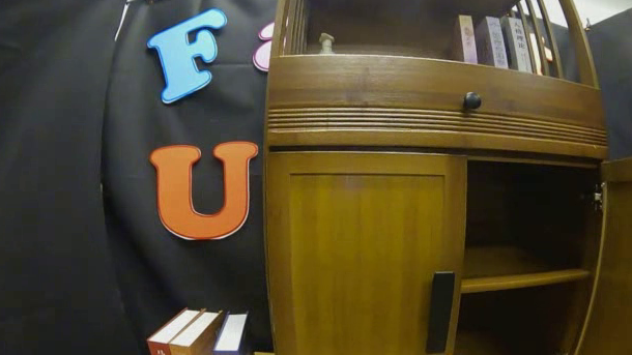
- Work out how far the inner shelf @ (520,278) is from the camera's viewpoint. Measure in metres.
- Approx. 0.42 metres.
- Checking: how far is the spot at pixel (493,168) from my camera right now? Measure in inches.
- Approx. 28 inches.
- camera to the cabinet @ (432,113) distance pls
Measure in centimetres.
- Approx. 42 centimetres.
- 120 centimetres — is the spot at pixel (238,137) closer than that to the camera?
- Yep.
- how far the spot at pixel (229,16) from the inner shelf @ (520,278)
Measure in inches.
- Approx. 43 inches.
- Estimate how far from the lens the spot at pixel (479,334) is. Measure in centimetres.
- Approx. 67 centimetres.
